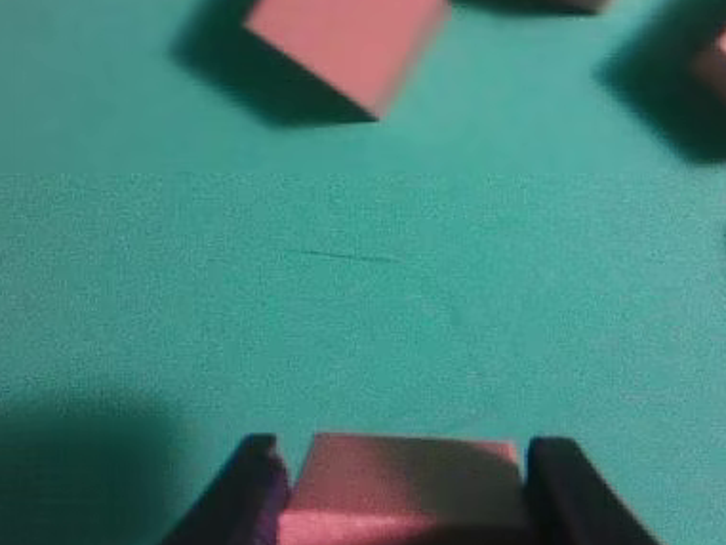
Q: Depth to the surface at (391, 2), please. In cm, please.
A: It's roughly 18.9cm from the lens.
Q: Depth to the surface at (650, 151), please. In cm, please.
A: It's roughly 21.3cm from the lens.
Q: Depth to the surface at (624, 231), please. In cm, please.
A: It's roughly 21.5cm from the lens.
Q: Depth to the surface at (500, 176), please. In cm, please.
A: It's roughly 21.8cm from the lens.
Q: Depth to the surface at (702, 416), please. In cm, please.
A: It's roughly 21.5cm from the lens.
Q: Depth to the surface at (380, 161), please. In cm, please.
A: It's roughly 22.1cm from the lens.
